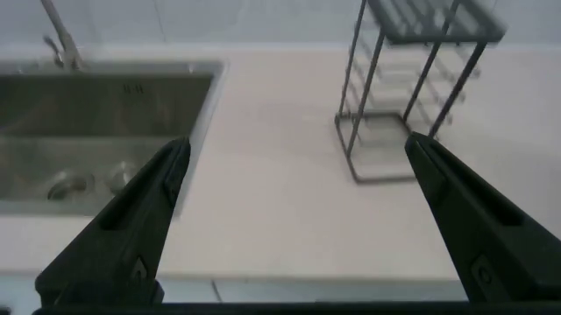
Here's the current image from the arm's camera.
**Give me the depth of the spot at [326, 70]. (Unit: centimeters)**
59.2 cm

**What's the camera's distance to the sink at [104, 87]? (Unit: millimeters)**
620 mm

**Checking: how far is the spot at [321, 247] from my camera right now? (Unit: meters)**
0.298 m

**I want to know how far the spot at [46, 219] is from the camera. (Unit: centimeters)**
33.4 cm

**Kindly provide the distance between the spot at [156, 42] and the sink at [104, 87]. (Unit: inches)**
6.9 in

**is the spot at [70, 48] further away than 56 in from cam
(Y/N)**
N

